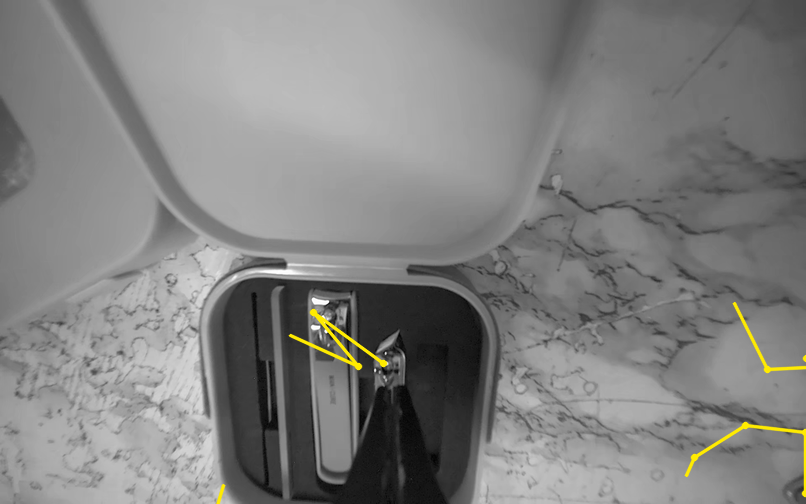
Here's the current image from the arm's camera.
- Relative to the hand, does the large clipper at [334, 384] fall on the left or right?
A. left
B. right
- A. left
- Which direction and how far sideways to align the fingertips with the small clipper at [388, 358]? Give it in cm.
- 0.3cm left
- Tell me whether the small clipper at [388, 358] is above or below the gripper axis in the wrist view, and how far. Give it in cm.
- 0.4cm up
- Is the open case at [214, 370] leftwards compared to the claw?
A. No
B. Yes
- B. Yes
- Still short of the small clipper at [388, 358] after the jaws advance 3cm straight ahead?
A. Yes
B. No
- B. No
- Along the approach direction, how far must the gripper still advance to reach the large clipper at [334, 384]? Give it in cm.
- 1.3cm
